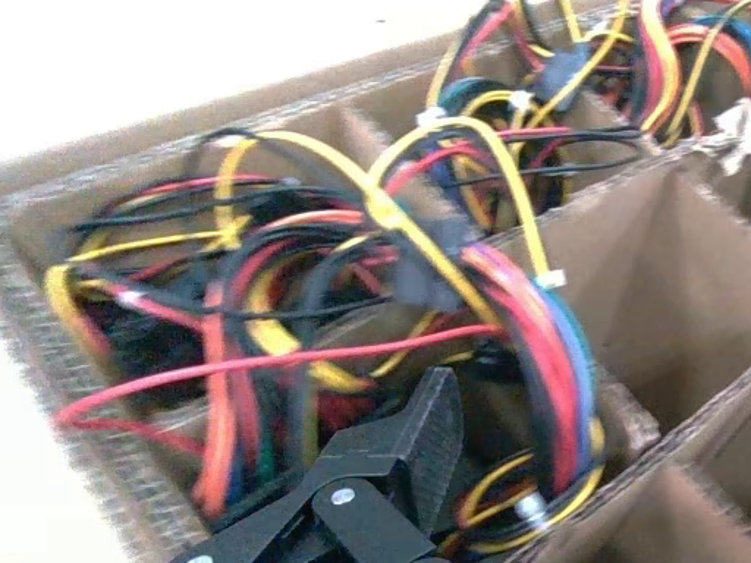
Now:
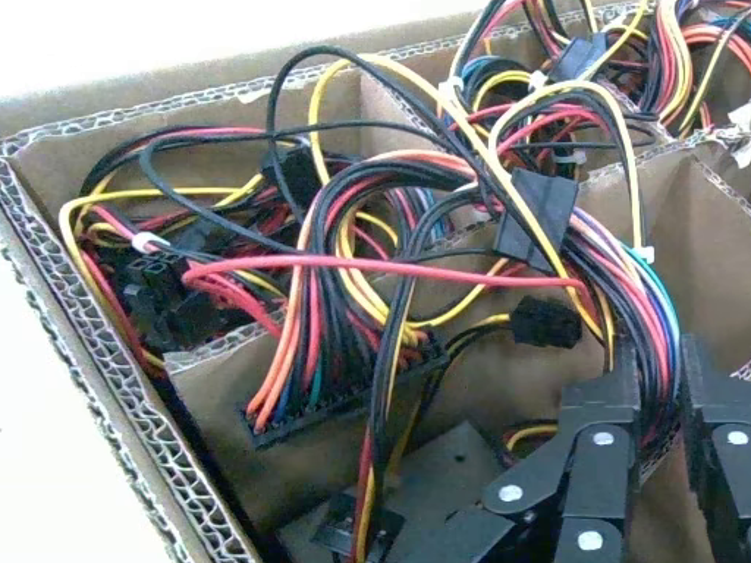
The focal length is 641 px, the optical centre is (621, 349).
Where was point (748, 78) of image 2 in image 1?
[736, 78]
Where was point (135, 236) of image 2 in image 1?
[124, 295]
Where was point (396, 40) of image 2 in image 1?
[372, 69]
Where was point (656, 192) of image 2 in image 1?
[640, 210]
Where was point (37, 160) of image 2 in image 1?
[26, 223]
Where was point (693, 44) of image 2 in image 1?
[679, 45]
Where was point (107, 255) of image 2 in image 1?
[106, 309]
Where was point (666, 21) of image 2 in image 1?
[650, 23]
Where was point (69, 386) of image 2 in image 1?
[66, 466]
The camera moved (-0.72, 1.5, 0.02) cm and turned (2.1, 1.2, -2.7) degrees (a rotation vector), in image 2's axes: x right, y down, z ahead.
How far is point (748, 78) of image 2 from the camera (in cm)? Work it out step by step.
Match in image 1: (736, 78)
Lens distortion: small
With the camera's turn undone = (736, 78) rotated by (-2.1, -1.2, 2.7) degrees = (732, 111)
Parallax in y = 111 − 78 = 33 px
Pixels from centre = 111 − 349 = -238 px
Depth = (focal length × move down − pixels from centre × move ahead) ÷ parallax = (641 × 1.5 − (-238) × 0.02) ÷ 33 = (961.5 − (-4.76)) ÷ 33 = 966.26 ÷ 33 = 29.3 cm
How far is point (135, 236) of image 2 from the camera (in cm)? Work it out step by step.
Match in image 1: (124, 295)
Lens distortion: too large to triangulate
Depth by eye ≈ 16.0 cm
